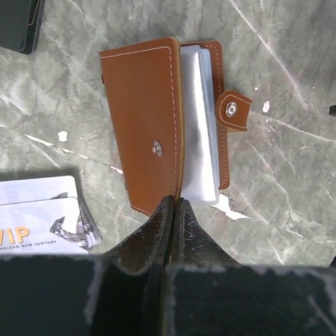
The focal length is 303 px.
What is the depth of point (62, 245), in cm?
21.6
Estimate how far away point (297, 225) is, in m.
0.260
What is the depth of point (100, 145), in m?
0.208
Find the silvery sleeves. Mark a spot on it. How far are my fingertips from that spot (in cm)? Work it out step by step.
Where the fingertips would meet: at (178, 205), depth ≈ 14.9 cm
Silvery sleeves: at (201, 126), depth ≈ 17.1 cm
Ahead = object depth − fingertip depth = 17.1 − 14.9 = 2.2 cm
Right of the fingertips ≈ 1.2 cm
Down from the fingertips ≈ -4.2 cm
Total distance = √(ahead² + right² + down²) = √(2.2² + 1.2² + (-4.2)²) = 4.9 cm
